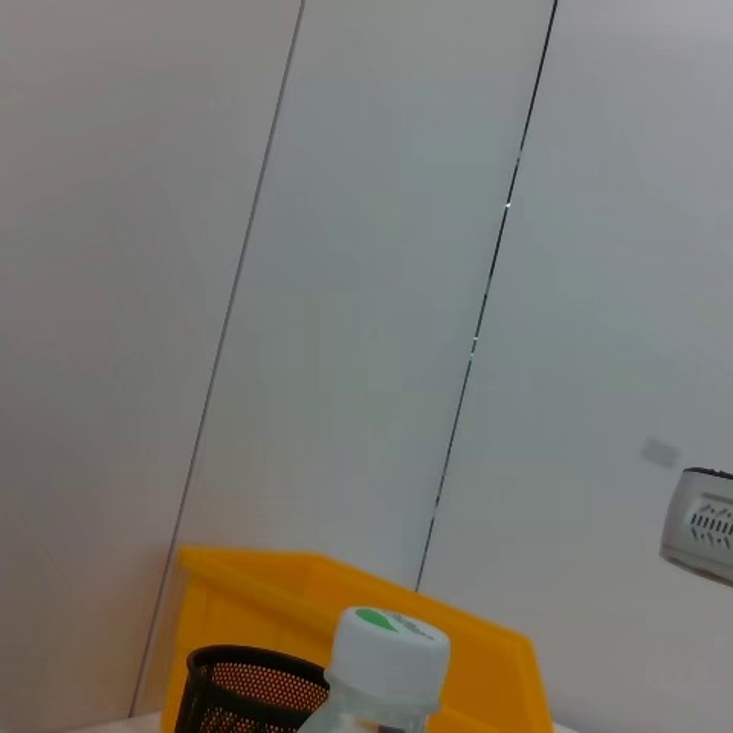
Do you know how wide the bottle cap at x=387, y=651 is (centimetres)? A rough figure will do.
3 centimetres

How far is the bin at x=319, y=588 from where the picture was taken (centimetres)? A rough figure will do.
69 centimetres

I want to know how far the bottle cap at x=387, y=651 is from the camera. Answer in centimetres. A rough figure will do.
25 centimetres

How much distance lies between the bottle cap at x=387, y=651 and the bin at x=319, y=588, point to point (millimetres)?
450 millimetres

